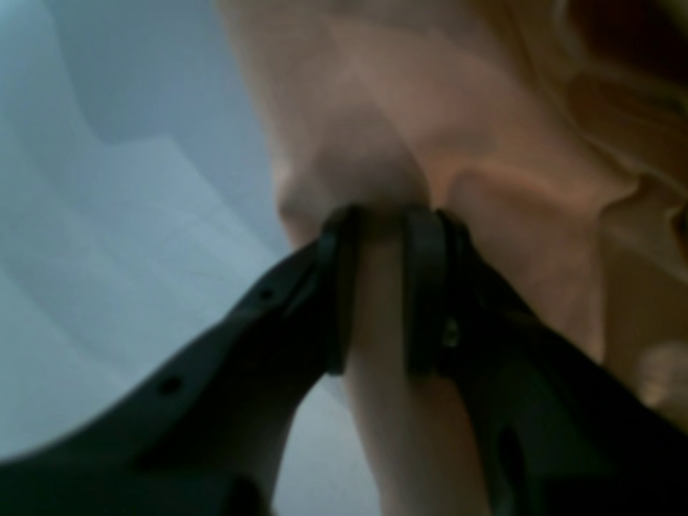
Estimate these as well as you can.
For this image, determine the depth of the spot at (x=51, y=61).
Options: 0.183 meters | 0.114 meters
0.114 meters
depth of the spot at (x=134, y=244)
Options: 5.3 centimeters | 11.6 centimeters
11.6 centimeters
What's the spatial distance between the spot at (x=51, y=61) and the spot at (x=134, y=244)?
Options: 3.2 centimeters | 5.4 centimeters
5.4 centimeters
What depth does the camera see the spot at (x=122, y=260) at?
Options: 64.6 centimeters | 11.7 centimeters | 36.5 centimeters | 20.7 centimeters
11.7 centimeters
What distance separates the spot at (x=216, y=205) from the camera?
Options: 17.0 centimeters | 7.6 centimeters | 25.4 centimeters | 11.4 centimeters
11.4 centimeters
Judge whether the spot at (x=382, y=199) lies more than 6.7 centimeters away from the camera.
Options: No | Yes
Yes
